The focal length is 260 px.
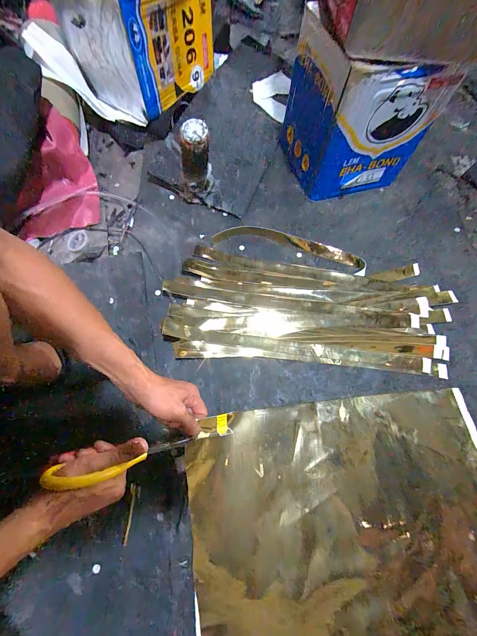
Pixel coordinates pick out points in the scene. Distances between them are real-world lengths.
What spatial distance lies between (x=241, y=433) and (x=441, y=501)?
34.3 centimetres

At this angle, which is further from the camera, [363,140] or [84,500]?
[363,140]

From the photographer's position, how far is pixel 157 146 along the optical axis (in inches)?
25.70

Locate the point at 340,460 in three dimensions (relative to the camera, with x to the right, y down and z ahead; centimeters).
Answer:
(17.4, 24.4, 45.2)

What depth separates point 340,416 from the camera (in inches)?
18.79

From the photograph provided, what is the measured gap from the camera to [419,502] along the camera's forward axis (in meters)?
0.430

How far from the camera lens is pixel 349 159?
1.844 ft

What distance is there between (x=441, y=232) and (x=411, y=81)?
33.3cm

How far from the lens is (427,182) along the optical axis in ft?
2.202

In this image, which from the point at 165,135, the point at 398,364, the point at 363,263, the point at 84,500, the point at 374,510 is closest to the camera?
the point at 84,500

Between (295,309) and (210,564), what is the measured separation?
448mm

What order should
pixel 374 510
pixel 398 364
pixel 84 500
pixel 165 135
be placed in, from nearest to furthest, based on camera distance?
pixel 84 500 → pixel 374 510 → pixel 398 364 → pixel 165 135

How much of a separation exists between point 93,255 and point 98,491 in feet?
1.426

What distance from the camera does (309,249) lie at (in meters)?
0.592

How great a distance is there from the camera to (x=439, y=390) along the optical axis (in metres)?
0.488

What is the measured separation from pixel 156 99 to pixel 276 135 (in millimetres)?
307

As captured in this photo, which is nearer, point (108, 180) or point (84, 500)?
point (84, 500)

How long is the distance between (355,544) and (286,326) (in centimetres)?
36.2

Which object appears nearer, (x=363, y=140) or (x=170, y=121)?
(x=363, y=140)

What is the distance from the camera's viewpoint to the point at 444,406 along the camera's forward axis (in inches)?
18.87

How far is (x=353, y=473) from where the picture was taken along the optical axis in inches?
17.46

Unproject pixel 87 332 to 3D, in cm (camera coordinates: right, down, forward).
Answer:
(-19.3, 1.9, 33.8)

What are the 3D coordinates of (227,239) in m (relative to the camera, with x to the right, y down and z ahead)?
(-0.025, -0.175, 0.591)
